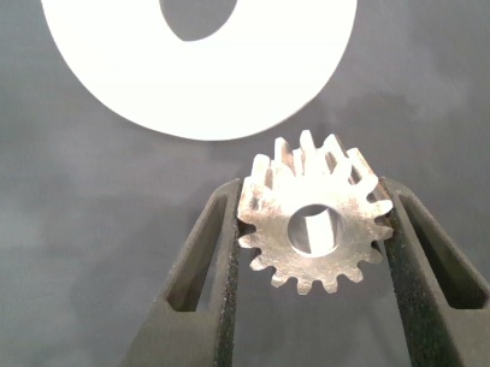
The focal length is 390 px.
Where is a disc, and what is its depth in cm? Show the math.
Pixel: (111, 65)
Edge pixels: (69, 66), (336, 66)
Size in pixels = 336 − 69 = 267 px
Real size ≈ 13.0 cm
Distance = focal length × real size ÷ size in pixels = 390 × 13.0 ÷ 267 = 19.0 cm
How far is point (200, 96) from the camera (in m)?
0.191
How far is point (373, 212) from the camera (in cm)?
10.1
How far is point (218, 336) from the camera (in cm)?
7.2
